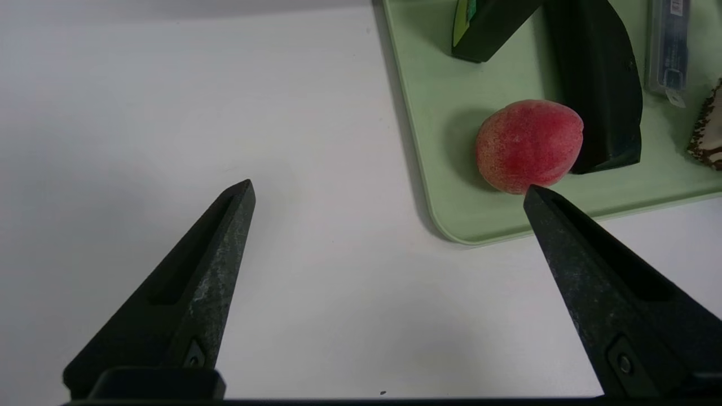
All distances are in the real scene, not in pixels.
- Based on this photo, what's the distance between the spot at 41,379 and the spot at 114,254? Roughly is fine.
- 89 mm
- Tell me the distance from the viewpoint to the spot at 27,58. Roughly is fine.
- 269 mm
- Camera-to-spot at 41,379 range? Roughly is fine.
- 236 mm
- If you stretched a string from the spot at 255,251 straight to the spot at 27,58, how long would it be? Roughly is fine.
- 223 mm
